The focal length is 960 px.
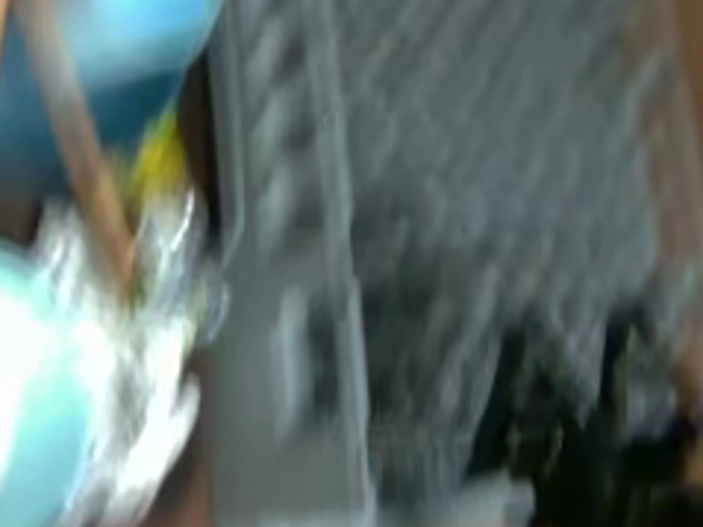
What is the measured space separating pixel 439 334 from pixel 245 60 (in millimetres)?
246

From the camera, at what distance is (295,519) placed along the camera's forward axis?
48.5cm

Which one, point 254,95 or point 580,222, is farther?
point 580,222

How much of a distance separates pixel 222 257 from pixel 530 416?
18.1 cm

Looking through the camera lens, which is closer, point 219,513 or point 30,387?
point 30,387

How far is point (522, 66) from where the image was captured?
2.604ft

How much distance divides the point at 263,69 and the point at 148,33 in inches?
4.39

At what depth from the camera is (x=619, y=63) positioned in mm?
897

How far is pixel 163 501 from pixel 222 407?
6.0cm

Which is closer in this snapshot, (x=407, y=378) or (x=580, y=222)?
(x=407, y=378)

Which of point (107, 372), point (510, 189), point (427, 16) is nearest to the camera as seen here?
point (107, 372)

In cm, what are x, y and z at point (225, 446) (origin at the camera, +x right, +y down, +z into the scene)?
(-6.9, 9.7, 51.3)

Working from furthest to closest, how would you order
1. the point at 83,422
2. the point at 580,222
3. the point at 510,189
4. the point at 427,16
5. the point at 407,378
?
the point at 580,222
the point at 510,189
the point at 427,16
the point at 407,378
the point at 83,422

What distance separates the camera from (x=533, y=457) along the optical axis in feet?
1.428

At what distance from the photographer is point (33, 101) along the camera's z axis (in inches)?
17.56

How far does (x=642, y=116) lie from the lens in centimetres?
90.3

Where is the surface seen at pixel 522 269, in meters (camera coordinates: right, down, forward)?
(0.125, 0.003, 0.758)

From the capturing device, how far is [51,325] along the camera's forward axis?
0.402 metres

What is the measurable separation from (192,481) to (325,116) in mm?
200

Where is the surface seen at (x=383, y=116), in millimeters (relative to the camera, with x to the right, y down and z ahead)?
(19, -99, 649)

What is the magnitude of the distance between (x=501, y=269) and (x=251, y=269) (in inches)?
10.99

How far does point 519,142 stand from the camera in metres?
0.776

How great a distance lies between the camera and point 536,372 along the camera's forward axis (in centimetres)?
44.6
